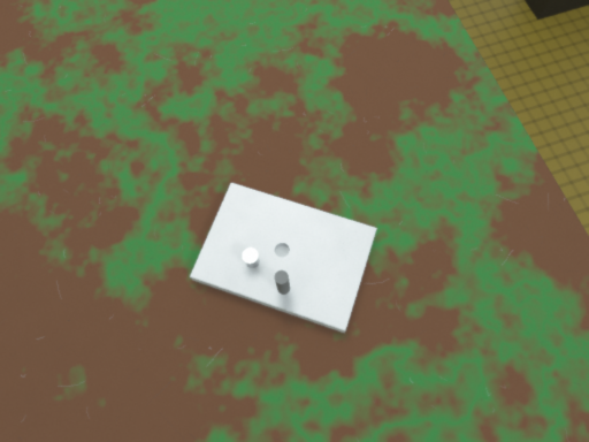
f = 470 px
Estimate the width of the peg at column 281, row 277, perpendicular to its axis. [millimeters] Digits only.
7

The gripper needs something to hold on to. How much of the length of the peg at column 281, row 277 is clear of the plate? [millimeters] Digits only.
24

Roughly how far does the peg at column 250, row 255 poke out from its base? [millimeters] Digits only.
11

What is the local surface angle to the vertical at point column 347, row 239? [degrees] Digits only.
90

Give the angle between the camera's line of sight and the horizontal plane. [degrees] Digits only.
69

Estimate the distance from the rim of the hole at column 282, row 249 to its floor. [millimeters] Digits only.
5

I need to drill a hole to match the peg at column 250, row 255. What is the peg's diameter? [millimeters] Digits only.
8

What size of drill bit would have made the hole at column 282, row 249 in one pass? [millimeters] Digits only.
9

